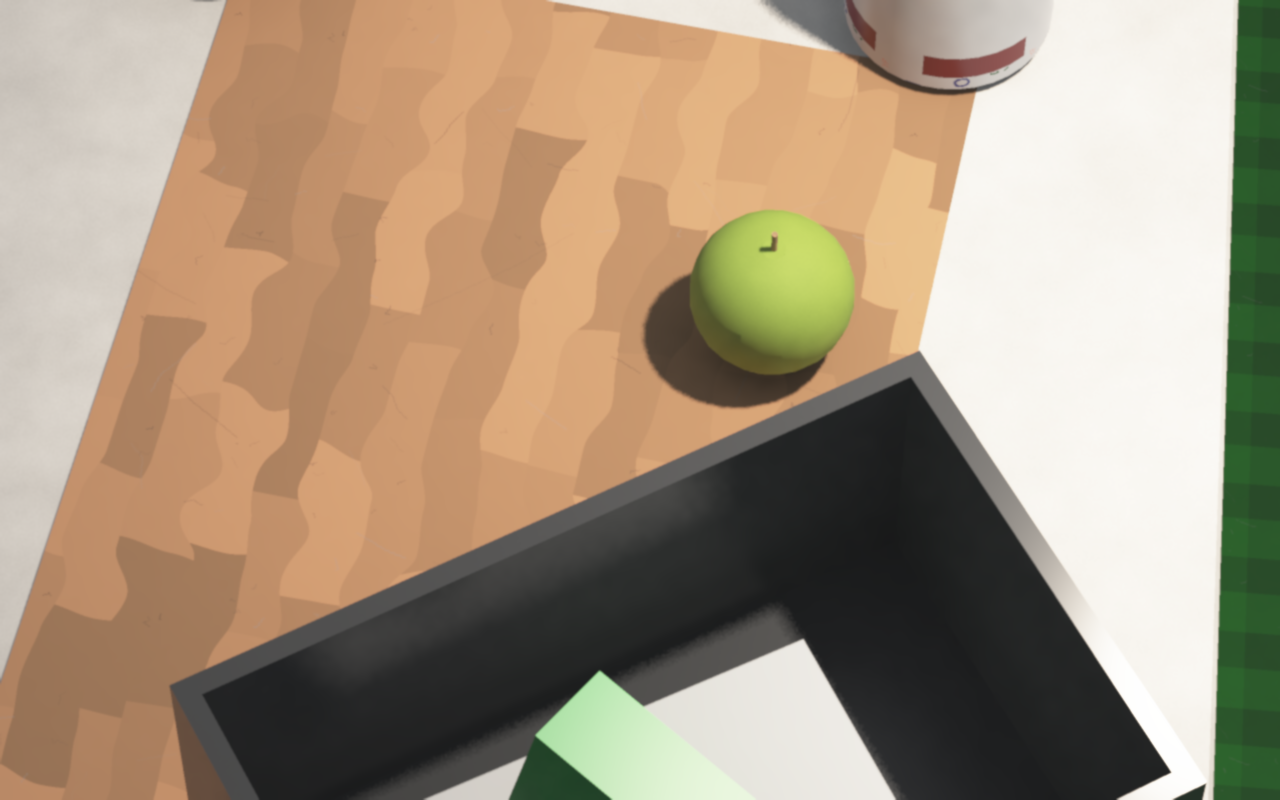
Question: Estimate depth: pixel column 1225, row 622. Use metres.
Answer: 2.68

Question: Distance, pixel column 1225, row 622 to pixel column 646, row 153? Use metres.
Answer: 0.85

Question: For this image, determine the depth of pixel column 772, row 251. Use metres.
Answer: 1.83

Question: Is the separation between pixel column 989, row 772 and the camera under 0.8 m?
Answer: No

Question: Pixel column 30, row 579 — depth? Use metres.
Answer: 1.82

